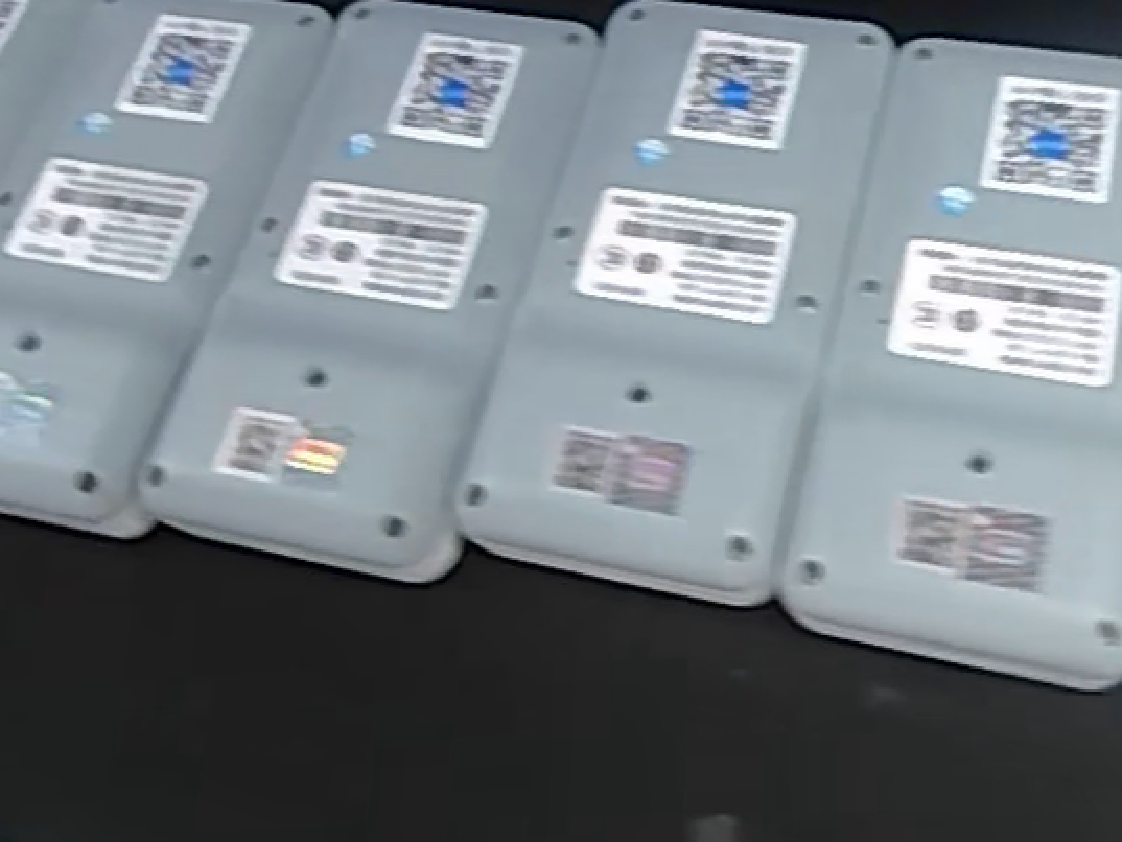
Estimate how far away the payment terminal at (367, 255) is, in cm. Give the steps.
Edge pixels: (449, 6), (297, 560)
Real size ≈ 11.7 cm
Size in the image = √((449 − 297)² + (560 − 6)²) = 574 px
Focal length ≈ 1380 px
Distance = focal length × real size ÷ size in the image = 1380 × 11.7 ÷ 574 = 28.1 cm
